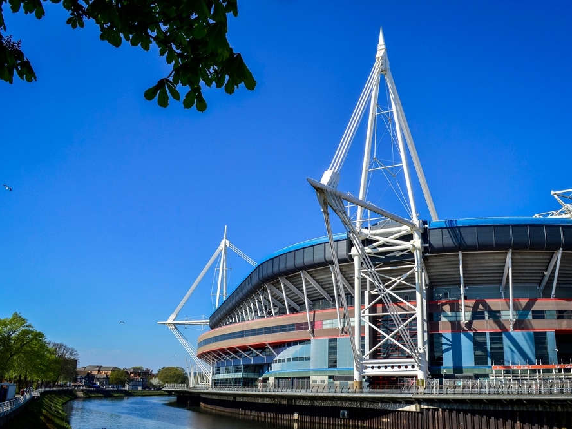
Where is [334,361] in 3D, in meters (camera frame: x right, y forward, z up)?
(5.74, 61.58, -17.26)

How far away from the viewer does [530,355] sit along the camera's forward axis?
52.6m

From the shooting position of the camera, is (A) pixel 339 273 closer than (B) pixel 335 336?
Yes

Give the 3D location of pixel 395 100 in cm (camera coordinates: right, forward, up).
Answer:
(1205, 5748, 1253)

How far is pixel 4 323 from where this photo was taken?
74539mm

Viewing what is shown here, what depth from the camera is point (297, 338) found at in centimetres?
6711

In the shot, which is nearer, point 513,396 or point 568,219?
point 513,396

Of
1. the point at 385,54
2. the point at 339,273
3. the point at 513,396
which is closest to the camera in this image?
the point at 513,396

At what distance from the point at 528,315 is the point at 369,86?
2988 cm

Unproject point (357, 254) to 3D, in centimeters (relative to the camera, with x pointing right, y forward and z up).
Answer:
(750, 5450, -420)

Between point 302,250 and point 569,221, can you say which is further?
point 302,250

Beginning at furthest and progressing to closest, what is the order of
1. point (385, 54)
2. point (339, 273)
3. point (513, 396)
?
point (385, 54)
point (339, 273)
point (513, 396)

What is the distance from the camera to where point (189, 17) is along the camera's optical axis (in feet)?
21.6

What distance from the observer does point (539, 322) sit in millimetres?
53771

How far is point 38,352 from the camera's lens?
80678mm

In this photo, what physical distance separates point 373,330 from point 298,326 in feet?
38.9

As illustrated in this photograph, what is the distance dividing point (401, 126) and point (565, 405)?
3152 cm

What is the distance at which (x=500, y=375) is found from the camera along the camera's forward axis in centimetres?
5243

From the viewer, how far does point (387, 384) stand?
55165mm

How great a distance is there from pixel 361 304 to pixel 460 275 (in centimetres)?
1146

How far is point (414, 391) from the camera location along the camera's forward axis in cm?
4624

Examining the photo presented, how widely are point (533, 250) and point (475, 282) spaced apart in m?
8.04

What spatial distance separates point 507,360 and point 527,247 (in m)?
11.7
